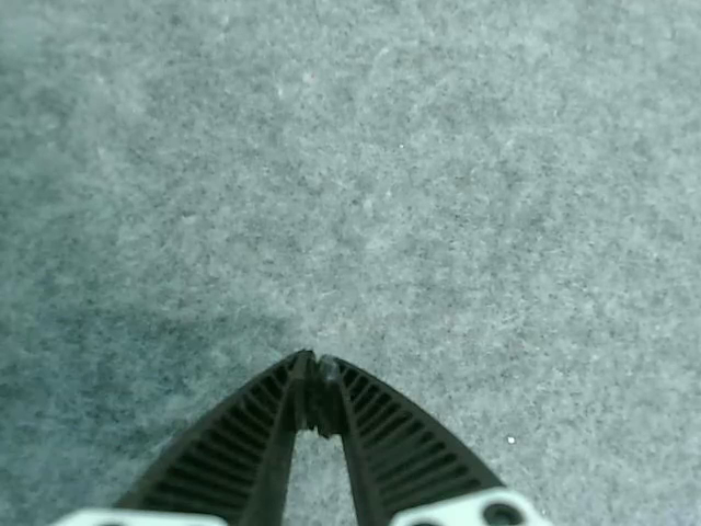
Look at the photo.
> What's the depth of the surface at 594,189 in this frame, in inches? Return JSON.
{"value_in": 7.0}
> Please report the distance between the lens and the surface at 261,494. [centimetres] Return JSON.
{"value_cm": 8.5}
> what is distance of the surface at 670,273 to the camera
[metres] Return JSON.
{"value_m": 0.176}
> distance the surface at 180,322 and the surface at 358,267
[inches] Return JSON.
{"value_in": 2.1}
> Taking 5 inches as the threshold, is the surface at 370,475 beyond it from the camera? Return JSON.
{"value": false}
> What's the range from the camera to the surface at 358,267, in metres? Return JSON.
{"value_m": 0.154}
